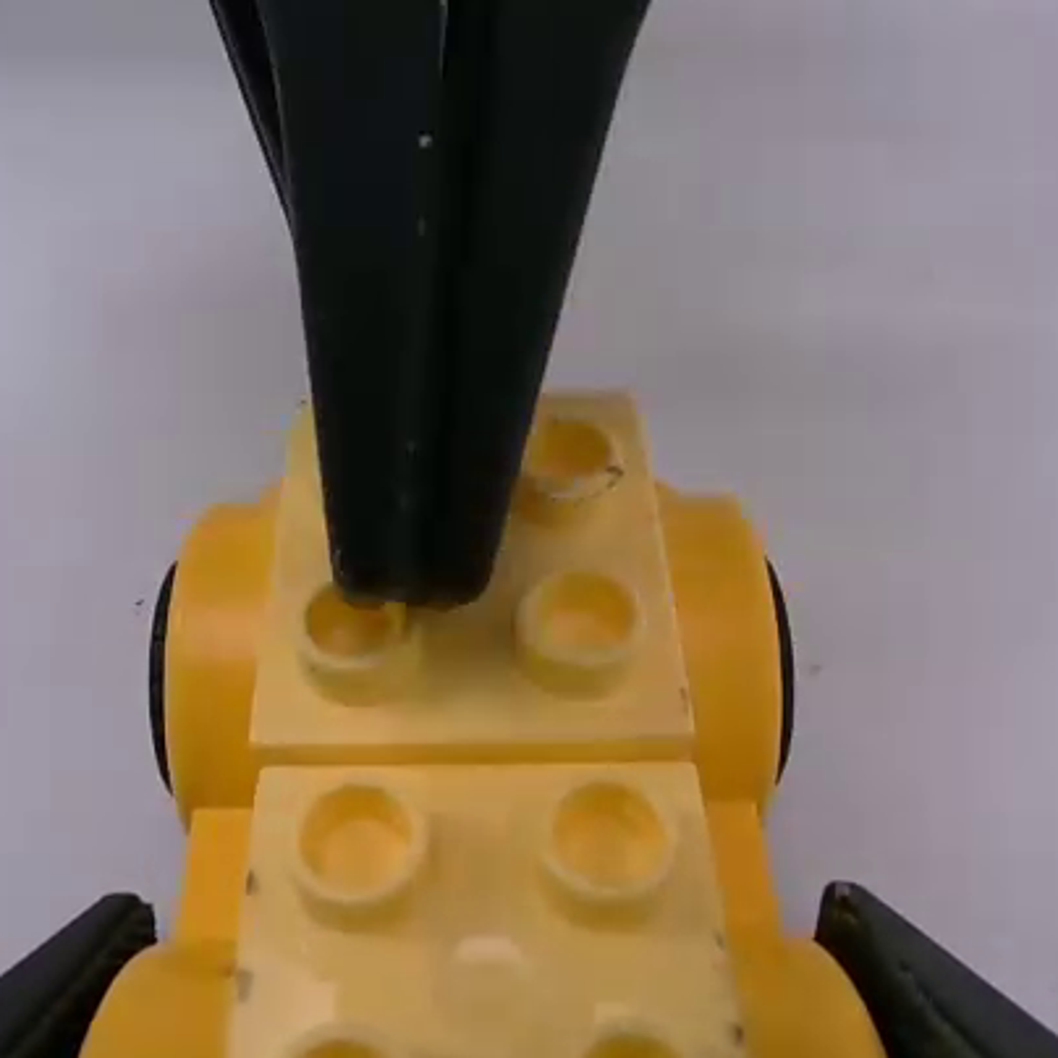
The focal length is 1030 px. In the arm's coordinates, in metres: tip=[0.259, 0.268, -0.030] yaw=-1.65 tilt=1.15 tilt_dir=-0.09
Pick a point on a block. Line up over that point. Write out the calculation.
Block: pixel (488, 978)
Where the gripper would land: (479, 949)
Gap right in the image ≈ 0.001 m
Gap up in the image ≈ -0.012 m
Image right, in the arm's axes = (cos(yaw), sin(yaw)) = (cos(-1.65), sin(-1.65)) = (-0.079, -0.997)
Image up, in the arm's axes = (-sin(yaw), cos(yaw)) = (0.997, -0.079)
Move = gap right * image right + gap up * image up = 0.001 * (-0.079, -0.997) + (-0.012) * (0.997, -0.079) = (-0.012, 0.000) m
Target = tip + move = (0.259, 0.268) + (-0.012, 0.000) = (0.247, 0.268) m
Length of the move = sqrt((-0.012)^2 + 0.000^2) = 0.012 m
Lined up already (within 0.02 m)? 0.012 < 0.02, so yes
